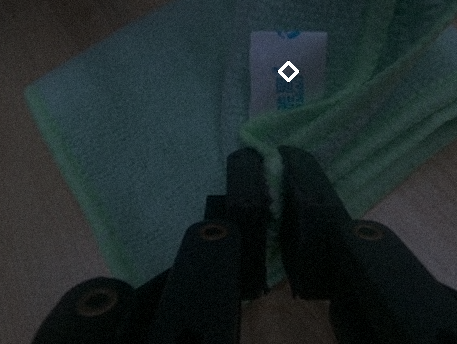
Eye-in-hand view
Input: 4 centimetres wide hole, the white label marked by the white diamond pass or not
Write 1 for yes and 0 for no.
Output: 1
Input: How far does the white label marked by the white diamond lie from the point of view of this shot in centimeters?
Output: approx. 9.8 centimetres
